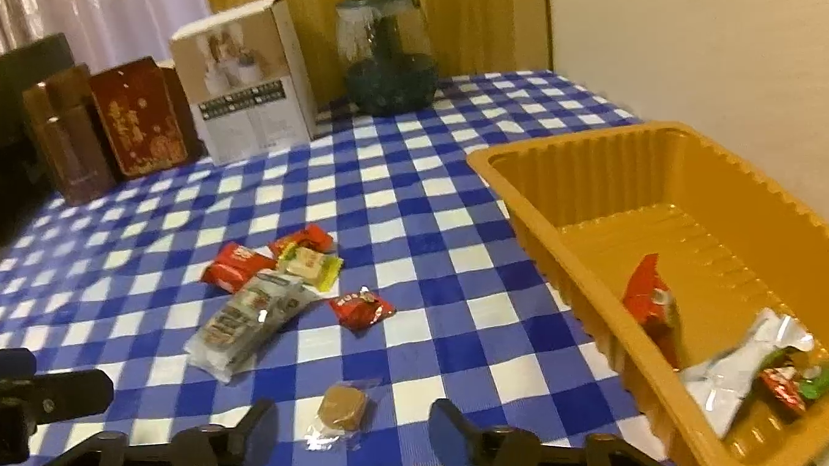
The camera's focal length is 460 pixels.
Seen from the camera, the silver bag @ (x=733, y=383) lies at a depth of 6.3 inches.
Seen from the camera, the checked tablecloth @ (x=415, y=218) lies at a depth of 14.6 inches.
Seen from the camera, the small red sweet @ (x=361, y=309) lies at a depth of 11.2 inches.
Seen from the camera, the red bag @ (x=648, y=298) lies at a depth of 7.0 inches.
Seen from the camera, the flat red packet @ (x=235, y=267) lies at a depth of 13.1 inches.
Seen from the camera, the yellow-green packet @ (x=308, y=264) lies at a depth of 12.9 inches.
